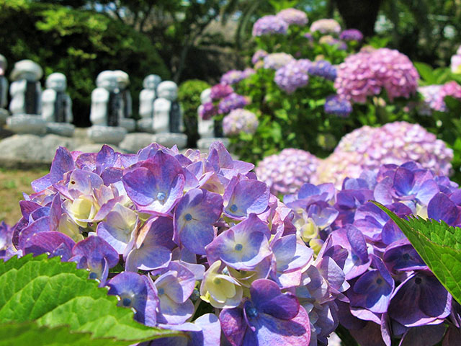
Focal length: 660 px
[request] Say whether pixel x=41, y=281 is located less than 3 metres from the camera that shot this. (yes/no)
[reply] Yes
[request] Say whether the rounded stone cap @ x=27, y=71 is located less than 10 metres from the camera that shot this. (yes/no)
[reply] Yes
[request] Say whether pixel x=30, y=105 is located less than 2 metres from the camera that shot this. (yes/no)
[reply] No
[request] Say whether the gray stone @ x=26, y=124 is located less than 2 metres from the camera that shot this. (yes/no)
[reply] No
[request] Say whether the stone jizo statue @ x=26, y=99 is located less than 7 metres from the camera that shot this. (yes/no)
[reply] Yes
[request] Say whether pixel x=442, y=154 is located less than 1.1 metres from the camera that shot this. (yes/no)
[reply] No
